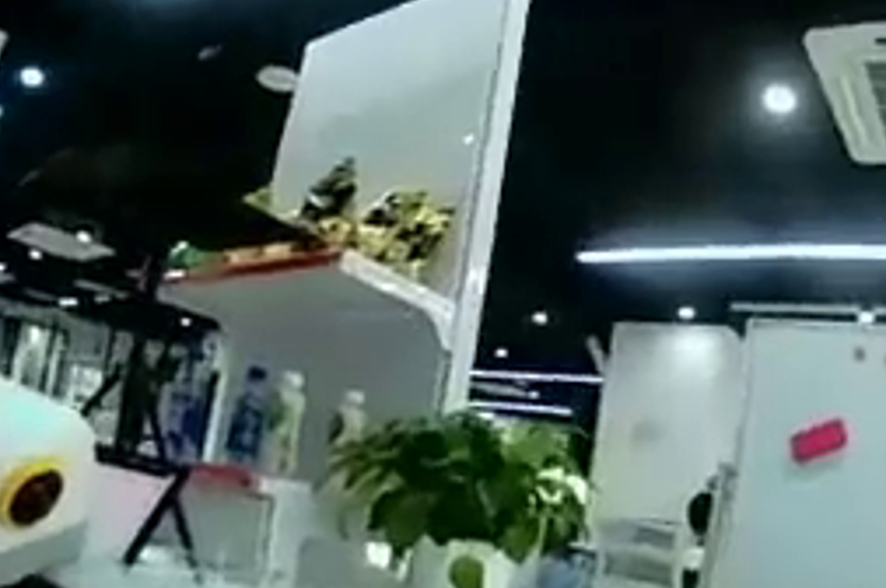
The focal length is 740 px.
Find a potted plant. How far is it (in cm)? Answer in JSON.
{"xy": [467, 495], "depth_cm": 96.5}
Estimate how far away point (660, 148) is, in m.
3.55
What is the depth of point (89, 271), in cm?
538.1
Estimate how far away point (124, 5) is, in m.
3.02
